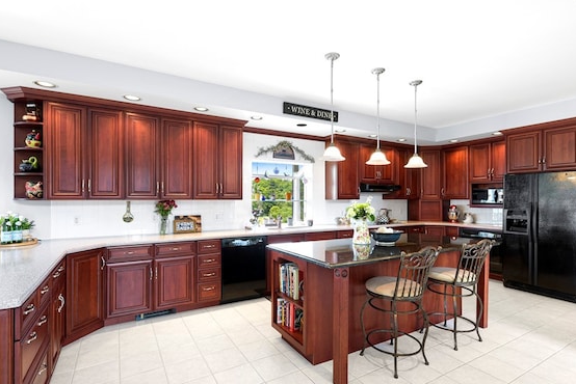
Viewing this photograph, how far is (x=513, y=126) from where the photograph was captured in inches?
185

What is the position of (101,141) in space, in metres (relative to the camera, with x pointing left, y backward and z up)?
(2.09, -3.47, 0.57)

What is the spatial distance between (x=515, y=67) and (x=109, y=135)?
4409 mm

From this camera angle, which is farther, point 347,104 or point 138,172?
point 347,104

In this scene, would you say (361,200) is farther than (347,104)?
Yes

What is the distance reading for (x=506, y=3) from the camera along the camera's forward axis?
210 cm

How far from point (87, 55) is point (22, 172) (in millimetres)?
1452

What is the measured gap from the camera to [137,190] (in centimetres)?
368

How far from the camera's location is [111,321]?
333 cm

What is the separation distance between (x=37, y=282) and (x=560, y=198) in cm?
561

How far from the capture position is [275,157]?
198 inches

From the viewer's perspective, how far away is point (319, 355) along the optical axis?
2.59 meters

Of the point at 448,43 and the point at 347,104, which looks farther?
the point at 347,104

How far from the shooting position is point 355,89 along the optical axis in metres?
3.78

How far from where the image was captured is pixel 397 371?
2.46m

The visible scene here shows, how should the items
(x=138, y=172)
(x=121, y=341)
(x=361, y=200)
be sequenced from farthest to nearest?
(x=361, y=200) > (x=138, y=172) > (x=121, y=341)

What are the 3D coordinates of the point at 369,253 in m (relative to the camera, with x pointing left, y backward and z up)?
(-0.68, -2.58, -0.52)

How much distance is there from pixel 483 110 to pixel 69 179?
5.61 meters

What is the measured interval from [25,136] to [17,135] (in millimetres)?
74

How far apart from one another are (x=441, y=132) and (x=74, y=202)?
5975mm

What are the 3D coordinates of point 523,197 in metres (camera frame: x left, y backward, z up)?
(-3.42, -4.45, -0.08)

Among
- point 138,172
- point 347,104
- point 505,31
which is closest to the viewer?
point 505,31

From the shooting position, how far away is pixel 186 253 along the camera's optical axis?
3684mm
